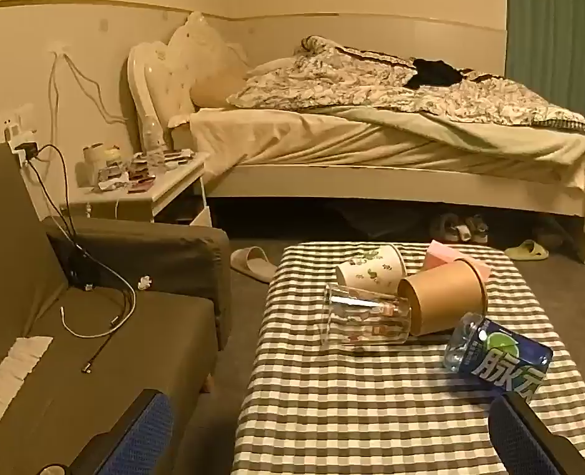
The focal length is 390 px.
**Question:** In this picture, how far from the camera is the blue bottle at (497, 354)?
**Answer:** 33.1 cm

**Question:** How much farther from the viewer is the bed at (394, 139) than the grey sofa at (32, 357)?
**Answer:** 75.6 cm

**Question:** Of the white patterned cup at (373, 263) and the brown paper cup at (444, 295), which one is farther from the camera?
**Answer:** The white patterned cup

**Question:** Give the depth of pixel (431, 389) relative to the camera.
**Answer:** 37.0 cm

**Question:** Please tell me the depth of pixel (143, 10) as seen from the camera.
**Answer:** 151.2 cm

